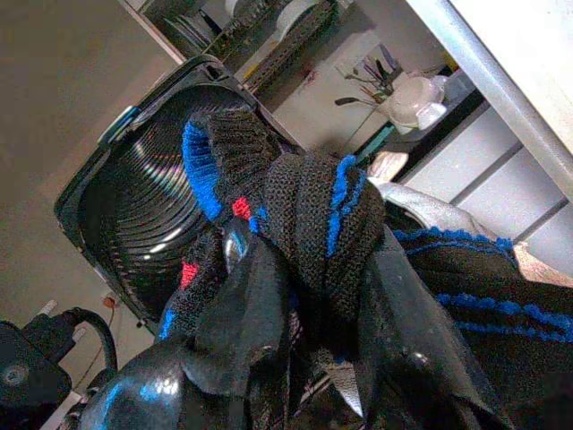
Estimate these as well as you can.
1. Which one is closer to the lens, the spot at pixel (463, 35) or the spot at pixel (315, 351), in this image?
spot at pixel (315, 351)
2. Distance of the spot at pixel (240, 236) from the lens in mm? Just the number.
85
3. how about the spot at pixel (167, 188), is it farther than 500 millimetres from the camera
yes
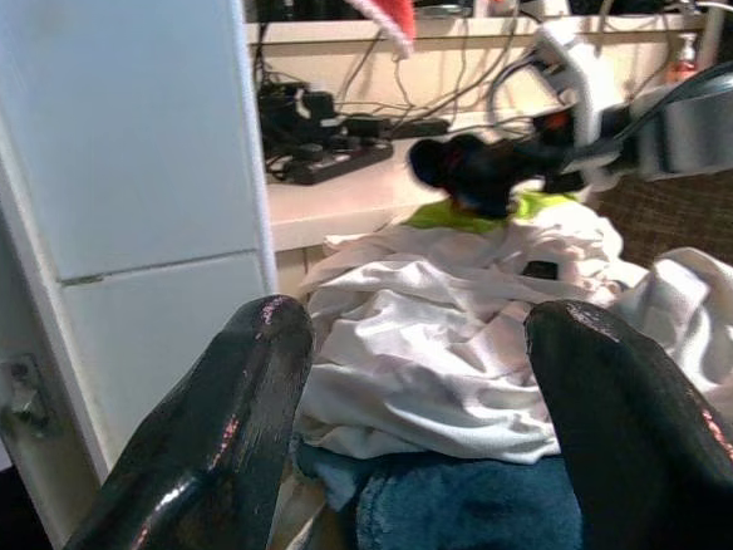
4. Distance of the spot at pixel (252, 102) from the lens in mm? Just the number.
318
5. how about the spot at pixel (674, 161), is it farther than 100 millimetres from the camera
yes
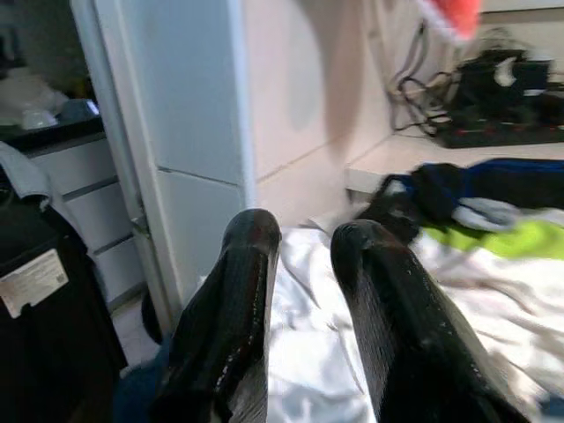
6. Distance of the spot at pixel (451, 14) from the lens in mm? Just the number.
276
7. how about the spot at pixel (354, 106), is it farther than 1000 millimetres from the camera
no
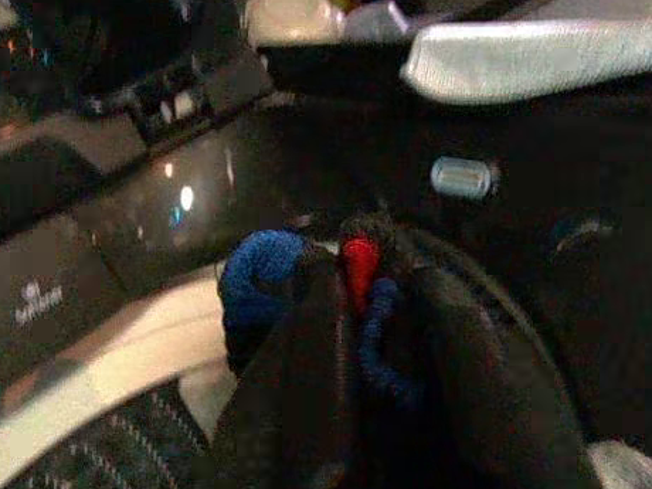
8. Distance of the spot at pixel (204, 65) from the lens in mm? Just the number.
335
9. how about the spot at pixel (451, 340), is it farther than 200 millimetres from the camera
no
